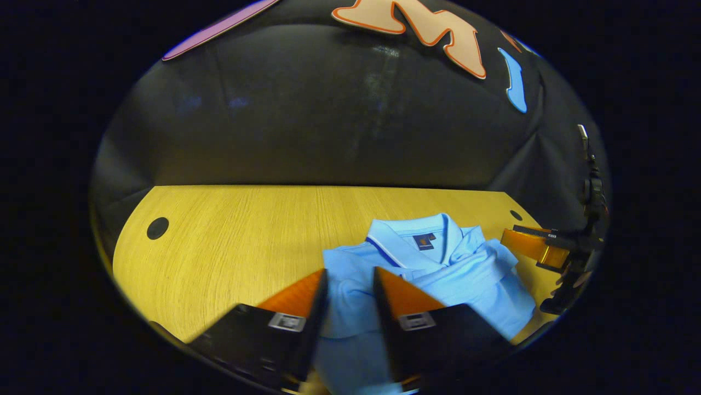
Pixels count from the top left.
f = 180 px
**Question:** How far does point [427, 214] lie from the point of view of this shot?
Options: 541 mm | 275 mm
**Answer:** 275 mm

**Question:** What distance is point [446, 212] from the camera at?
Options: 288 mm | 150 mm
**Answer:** 288 mm

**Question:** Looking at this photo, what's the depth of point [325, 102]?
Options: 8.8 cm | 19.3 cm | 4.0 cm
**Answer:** 19.3 cm

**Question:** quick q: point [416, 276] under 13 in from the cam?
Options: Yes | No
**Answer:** Yes

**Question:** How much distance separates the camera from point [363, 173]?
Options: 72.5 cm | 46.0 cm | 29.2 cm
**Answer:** 29.2 cm

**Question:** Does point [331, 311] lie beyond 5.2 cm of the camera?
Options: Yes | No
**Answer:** Yes

